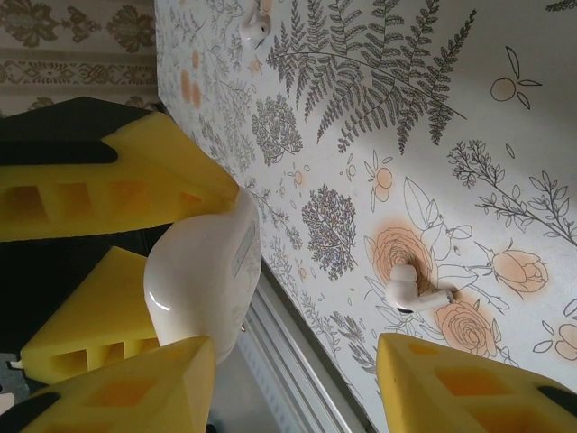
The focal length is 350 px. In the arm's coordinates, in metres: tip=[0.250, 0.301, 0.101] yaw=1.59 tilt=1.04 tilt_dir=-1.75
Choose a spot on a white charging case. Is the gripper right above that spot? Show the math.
White charging case: at (203, 271)
Spot straight below the gripper: (490, 272)
Offset right in the picture ≈ -0.013 m
Offset up in the picture ≈ 0.023 m
Picture right, in the arm's axes = (cos(yaw), sin(yaw)) = (cos(1.59), sin(1.59)) = (-0.019, 1.000)
Picture up, in the arm's axes = (-sin(yaw), cos(yaw)) = (-1.000, -0.019)
Move = offset right × picture right + offset up × picture up = -0.013 × (-0.019, 1.000) + 0.023 × (-1.000, -0.019) = (-0.023, -0.013) m
Goal = tip + move = (0.250, 0.301) + (-0.023, -0.013) = (0.227, 0.288) m
Length of the move = √((-0.023)² + (-0.013)²) = 0.026 m
Lined up (within 0.02 m)? 0.026 ≥ 0.02, so no
